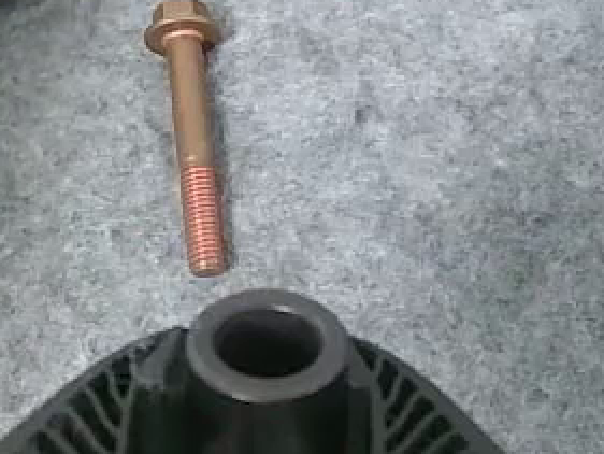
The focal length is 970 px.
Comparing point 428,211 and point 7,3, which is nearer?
point 428,211

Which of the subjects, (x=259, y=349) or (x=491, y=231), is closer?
(x=259, y=349)

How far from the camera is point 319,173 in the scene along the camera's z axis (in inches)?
9.59

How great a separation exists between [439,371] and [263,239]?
54 millimetres

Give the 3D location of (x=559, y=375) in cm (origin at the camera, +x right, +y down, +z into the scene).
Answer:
(5.6, 3.2, 21.5)

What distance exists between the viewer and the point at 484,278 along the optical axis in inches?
8.89

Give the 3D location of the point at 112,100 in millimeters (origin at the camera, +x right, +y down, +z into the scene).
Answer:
(-51, -35, 264)

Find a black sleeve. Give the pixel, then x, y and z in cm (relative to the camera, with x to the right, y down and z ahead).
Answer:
(265, 437), at (-0.4, 2.5, 11.6)

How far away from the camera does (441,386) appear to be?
0.721ft

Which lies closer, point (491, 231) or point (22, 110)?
point (491, 231)

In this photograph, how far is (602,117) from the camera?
0.764 feet

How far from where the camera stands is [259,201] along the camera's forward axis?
245mm

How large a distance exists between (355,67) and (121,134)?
0.065 metres

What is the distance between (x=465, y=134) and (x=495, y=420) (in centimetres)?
6.9

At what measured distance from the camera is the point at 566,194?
22.9 centimetres

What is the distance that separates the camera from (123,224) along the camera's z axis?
0.251m

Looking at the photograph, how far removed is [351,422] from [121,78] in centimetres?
16.7

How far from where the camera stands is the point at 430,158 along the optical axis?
0.239 m
